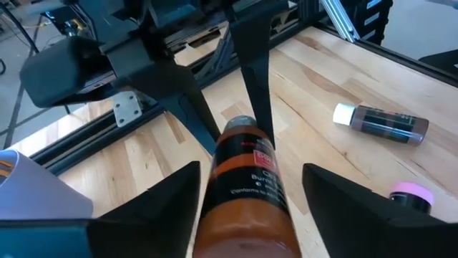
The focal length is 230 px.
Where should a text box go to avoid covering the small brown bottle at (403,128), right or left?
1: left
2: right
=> 1
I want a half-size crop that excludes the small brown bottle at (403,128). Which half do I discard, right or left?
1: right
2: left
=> 1
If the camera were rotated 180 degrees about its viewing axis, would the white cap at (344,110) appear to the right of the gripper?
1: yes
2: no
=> 2
